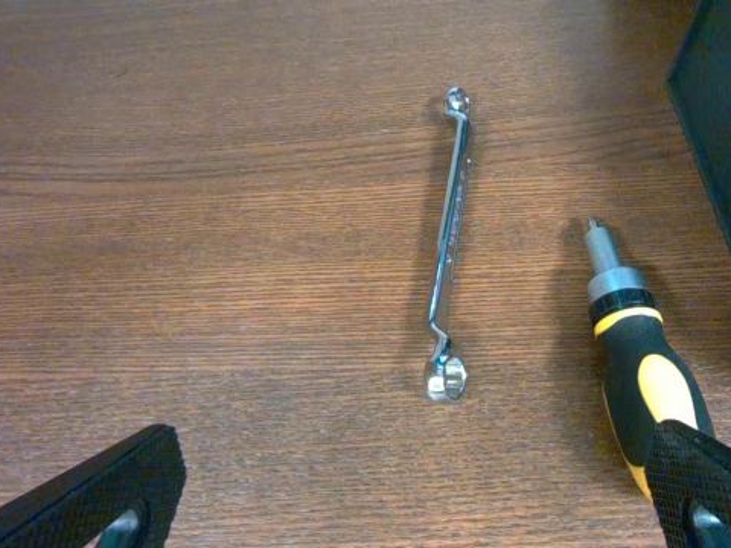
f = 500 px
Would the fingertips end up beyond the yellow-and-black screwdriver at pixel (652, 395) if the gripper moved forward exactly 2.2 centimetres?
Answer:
No
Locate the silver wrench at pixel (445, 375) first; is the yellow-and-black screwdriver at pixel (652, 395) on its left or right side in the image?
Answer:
Right
